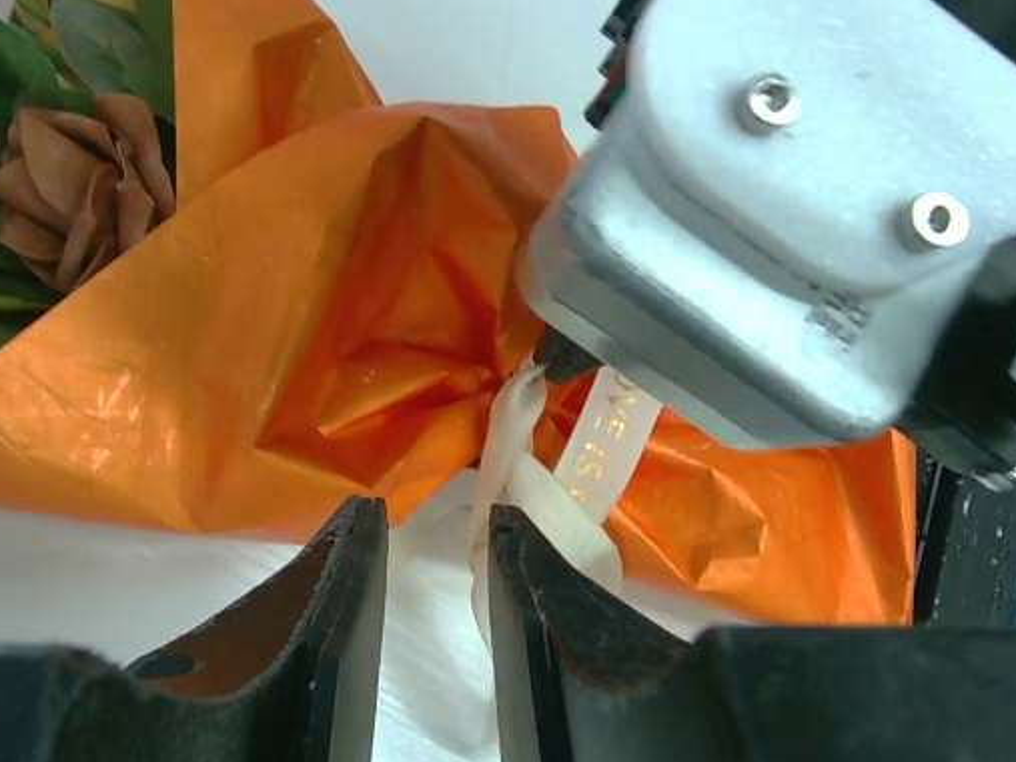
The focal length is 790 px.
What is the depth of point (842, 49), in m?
0.074
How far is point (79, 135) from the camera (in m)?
0.185
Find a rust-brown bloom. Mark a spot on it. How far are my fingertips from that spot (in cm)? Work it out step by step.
Where the fingertips would meet: pixel (433, 518), depth ≈ 14.9 cm
Rust-brown bloom: pixel (81, 185), depth ≈ 18.2 cm
Ahead = object depth - fingertip depth = 18.2 - 14.9 = 3.3 cm
Right of the fingertips ≈ -8.3 cm
Down from the fingertips ≈ -7.3 cm
Straight-line distance = √(ahead² + right² + down²) = √(3.3² + (-8.3)² + (-7.3)²) = 11.5 cm
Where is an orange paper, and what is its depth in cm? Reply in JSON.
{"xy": [303, 345], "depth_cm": 19.6}
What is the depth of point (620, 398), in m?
0.264
